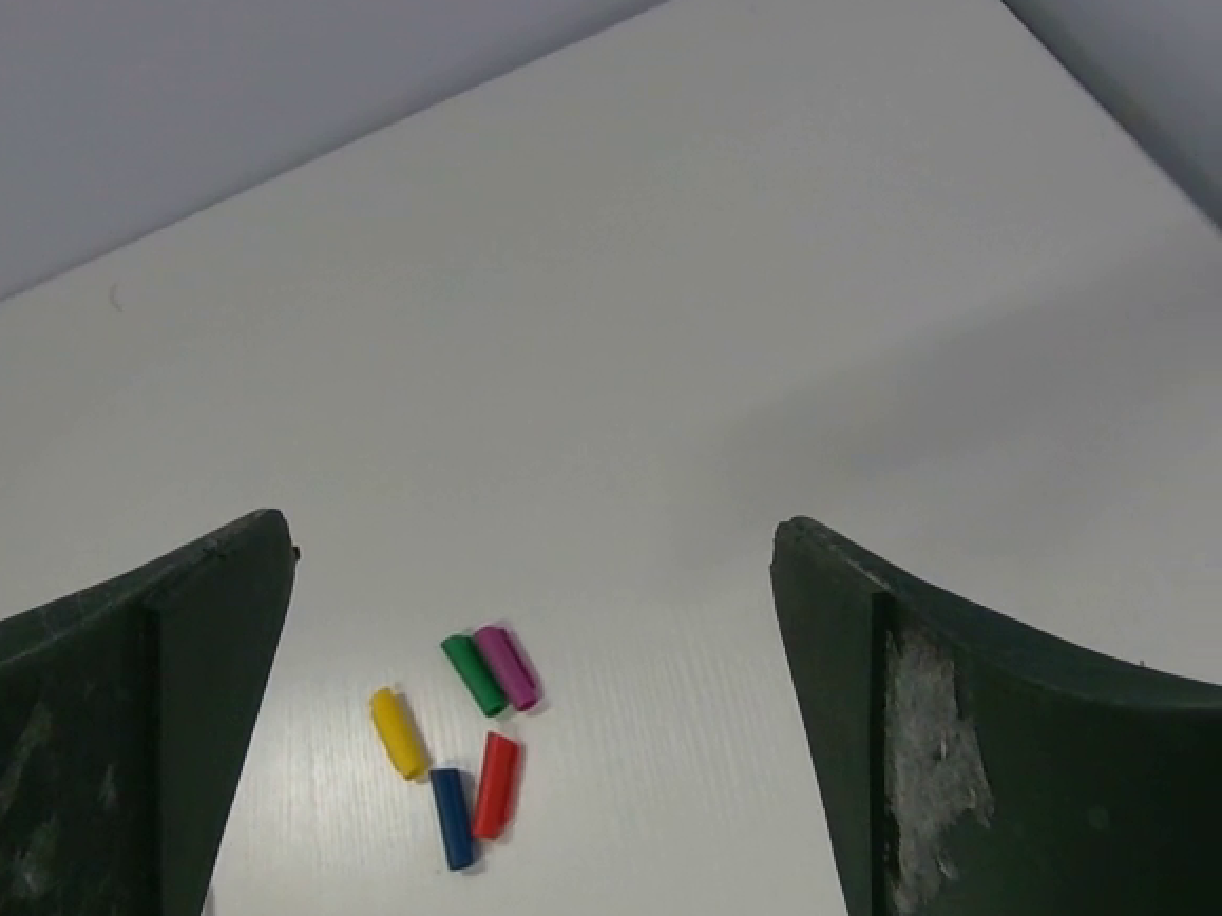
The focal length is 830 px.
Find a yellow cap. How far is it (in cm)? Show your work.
Location: (399, 733)
Edges: (377, 693), (419, 776)
Size in the image = √((419 - 377)² + (776 - 693)²) = 93 px
True size ≈ 4.2 cm
Depth = focal length × true size / size in the image = 830 × 4.2 / 93 = 37.5 cm
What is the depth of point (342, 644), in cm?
41.1
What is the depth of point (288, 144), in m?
0.609
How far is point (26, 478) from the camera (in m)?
0.548
